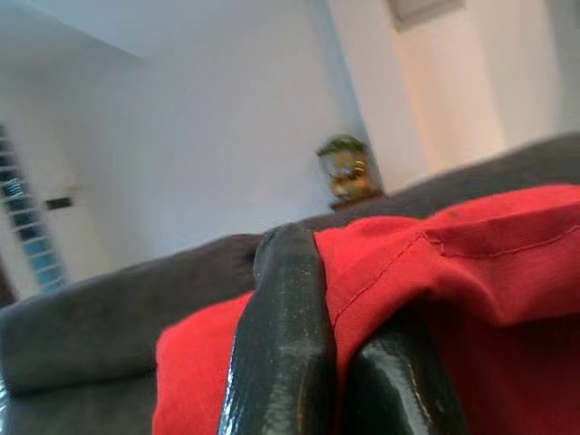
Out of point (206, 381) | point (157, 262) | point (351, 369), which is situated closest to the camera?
point (351, 369)

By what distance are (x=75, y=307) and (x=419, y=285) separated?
927 millimetres

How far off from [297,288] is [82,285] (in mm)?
931

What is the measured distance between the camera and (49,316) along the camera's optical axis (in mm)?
832

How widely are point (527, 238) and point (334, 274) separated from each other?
0.04m

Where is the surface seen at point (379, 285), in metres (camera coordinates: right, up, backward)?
(0.014, -0.011, -0.061)

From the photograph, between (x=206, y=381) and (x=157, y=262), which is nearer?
(x=206, y=381)

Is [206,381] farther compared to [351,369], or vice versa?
[206,381]

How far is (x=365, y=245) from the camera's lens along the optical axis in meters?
0.08

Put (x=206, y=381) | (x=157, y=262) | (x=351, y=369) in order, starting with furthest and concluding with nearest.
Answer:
1. (x=157, y=262)
2. (x=206, y=381)
3. (x=351, y=369)

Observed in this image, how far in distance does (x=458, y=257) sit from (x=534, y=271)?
12mm

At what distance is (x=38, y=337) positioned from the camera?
837 mm

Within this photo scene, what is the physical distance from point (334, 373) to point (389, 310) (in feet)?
0.04

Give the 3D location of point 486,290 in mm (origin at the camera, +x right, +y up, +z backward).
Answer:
(33, -13, -63)

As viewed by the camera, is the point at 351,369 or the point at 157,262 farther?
the point at 157,262

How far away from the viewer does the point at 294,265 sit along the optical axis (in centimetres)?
6.8

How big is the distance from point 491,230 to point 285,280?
3.9 centimetres

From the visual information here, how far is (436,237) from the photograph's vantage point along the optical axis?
0.226ft

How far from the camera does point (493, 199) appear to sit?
0.07m

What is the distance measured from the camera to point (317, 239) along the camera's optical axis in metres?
0.09

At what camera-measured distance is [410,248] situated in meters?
0.07

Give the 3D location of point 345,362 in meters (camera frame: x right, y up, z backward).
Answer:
(0.008, -0.023, -0.056)

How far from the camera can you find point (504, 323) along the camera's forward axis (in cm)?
6.4
